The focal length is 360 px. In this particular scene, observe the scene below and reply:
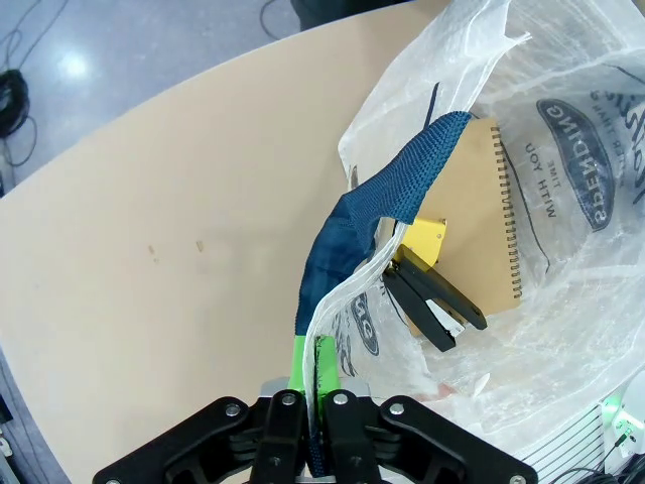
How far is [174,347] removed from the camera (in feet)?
1.271

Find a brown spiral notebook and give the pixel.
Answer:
[484,212]

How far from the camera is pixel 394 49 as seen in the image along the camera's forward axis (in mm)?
379

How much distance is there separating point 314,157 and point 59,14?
6.210 feet

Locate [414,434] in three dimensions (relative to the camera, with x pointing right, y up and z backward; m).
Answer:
(0.023, -0.047, -0.089)

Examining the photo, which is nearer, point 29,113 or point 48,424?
point 48,424

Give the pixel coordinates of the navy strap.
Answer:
[373, 202]

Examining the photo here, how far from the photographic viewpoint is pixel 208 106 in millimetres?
380

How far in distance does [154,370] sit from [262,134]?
0.303 m

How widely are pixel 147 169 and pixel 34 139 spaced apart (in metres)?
1.395

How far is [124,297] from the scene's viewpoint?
15.11 inches

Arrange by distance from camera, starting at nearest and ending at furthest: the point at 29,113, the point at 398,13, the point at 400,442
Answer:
the point at 400,442 → the point at 398,13 → the point at 29,113

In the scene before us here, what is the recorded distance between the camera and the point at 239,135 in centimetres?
38.2

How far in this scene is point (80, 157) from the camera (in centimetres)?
37.7

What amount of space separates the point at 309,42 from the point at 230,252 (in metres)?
0.264

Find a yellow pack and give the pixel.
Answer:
[423,239]

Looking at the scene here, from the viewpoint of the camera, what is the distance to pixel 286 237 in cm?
38.7

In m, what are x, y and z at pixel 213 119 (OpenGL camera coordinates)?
(-0.133, 0.162, -0.380)

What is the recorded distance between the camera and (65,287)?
38.1 cm

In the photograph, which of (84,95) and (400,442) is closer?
(400,442)
